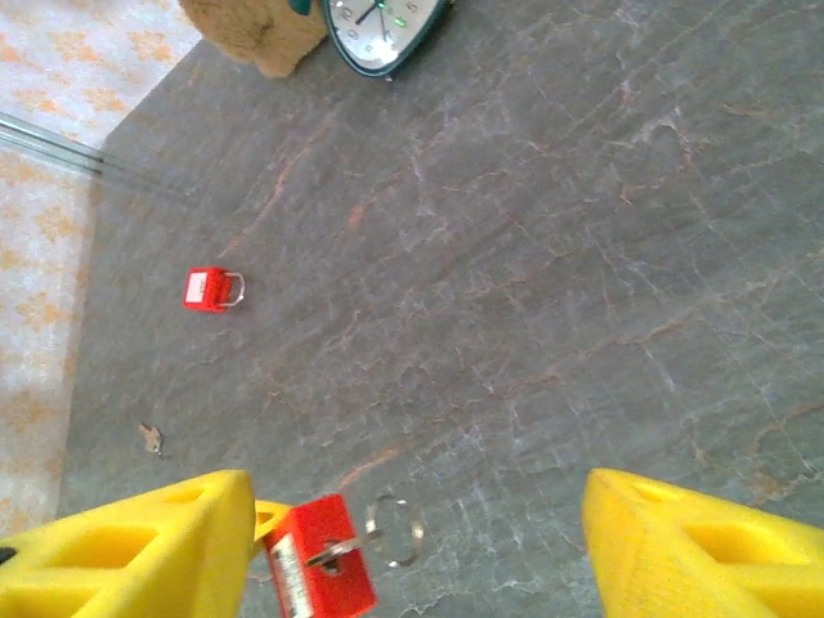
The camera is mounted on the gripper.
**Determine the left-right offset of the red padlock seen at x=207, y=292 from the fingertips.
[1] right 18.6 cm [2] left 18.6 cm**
[2]

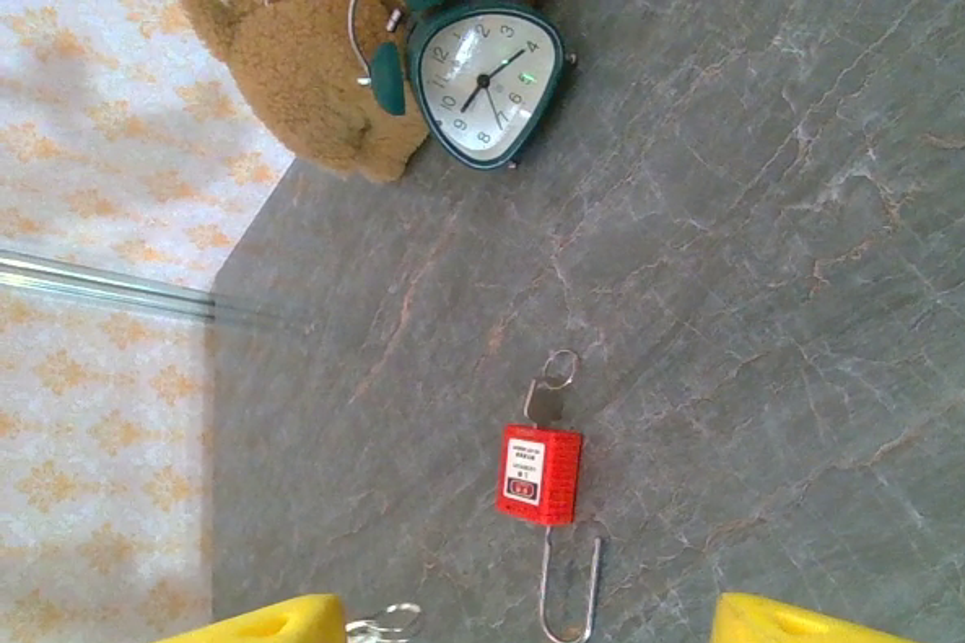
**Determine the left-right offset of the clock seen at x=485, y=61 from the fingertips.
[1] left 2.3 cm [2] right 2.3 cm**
[1]

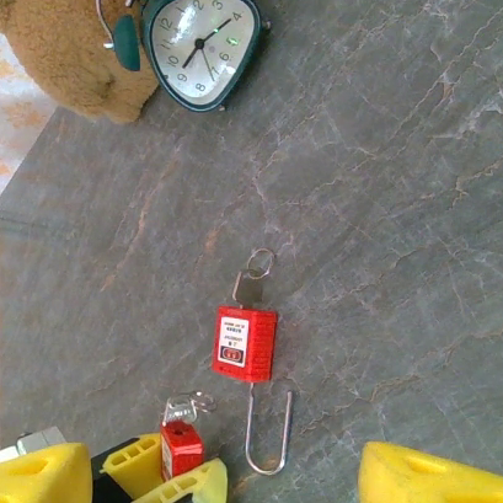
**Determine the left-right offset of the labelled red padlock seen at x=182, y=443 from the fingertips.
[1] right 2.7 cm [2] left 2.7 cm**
[2]

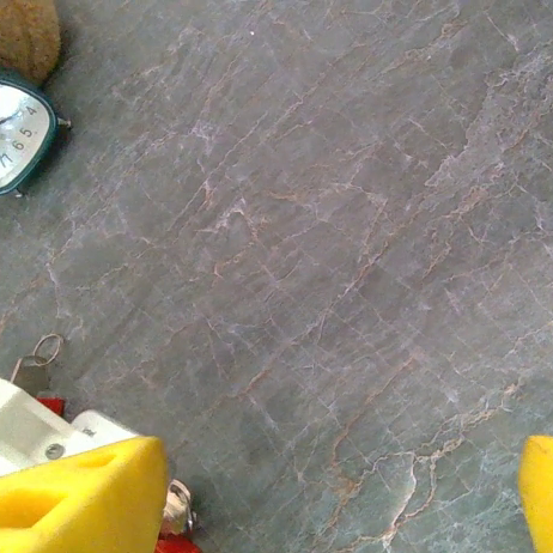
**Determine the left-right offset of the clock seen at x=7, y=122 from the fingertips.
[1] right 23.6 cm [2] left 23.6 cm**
[2]

